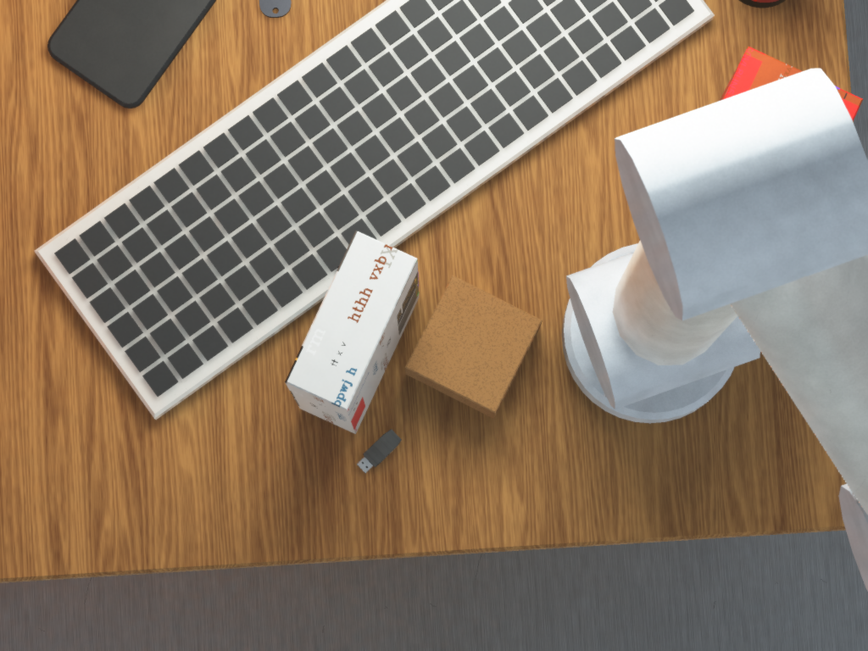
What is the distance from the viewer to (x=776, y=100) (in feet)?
3.799

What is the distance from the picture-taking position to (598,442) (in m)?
1.717

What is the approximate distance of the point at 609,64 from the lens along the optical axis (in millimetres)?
1727

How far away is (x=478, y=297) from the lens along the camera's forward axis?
1684mm

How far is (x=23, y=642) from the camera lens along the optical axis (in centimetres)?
260.2

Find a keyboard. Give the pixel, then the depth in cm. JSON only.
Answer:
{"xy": [336, 170], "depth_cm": 171.9}

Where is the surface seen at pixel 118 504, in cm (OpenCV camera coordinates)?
(-19.7, 11.2, 171.2)

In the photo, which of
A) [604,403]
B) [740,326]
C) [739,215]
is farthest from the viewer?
[604,403]

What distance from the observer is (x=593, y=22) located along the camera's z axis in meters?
1.733

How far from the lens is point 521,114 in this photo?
1723 mm

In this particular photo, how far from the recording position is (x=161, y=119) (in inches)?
68.51

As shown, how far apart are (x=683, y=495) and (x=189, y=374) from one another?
317 millimetres

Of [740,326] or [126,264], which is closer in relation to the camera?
[740,326]

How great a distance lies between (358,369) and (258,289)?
189 mm

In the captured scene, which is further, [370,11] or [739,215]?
[370,11]

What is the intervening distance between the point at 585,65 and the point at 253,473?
1.081 ft

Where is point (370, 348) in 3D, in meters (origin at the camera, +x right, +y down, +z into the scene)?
(-0.036, 0.013, 1.545)

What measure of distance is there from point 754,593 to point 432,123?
1010mm
